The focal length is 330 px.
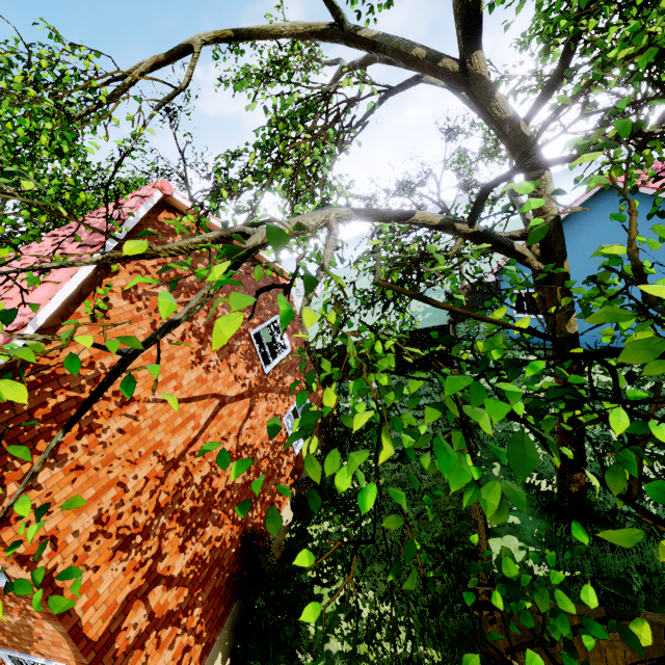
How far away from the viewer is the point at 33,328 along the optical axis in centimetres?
469

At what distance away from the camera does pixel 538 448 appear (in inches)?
392

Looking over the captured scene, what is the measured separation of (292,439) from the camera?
1.55 m

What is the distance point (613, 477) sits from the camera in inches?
58.7

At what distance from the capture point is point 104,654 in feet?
16.3

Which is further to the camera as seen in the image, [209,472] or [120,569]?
[209,472]

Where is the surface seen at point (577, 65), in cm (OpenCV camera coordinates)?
(356, -388, 484)

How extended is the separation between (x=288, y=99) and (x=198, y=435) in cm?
666

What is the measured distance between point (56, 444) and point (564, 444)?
8.40 metres

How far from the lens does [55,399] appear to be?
502 centimetres

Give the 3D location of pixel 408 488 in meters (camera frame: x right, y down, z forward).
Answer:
(2.30, 4.70, 9.99)

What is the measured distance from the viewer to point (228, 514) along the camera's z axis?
7754 millimetres

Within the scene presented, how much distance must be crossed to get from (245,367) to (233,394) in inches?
38.0

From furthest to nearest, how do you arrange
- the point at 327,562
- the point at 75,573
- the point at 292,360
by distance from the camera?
1. the point at 292,360
2. the point at 327,562
3. the point at 75,573

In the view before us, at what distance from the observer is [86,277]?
5809 millimetres

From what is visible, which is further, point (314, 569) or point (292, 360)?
point (292, 360)

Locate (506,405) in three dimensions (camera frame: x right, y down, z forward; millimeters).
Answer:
(478, 201, 913)

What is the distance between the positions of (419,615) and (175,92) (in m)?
11.3

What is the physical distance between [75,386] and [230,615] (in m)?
5.95

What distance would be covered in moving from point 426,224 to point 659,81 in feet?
8.44

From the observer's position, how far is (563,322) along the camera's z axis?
6.05 metres

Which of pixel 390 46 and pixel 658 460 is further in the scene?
pixel 658 460

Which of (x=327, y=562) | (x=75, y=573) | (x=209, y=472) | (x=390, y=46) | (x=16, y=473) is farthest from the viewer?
(x=327, y=562)
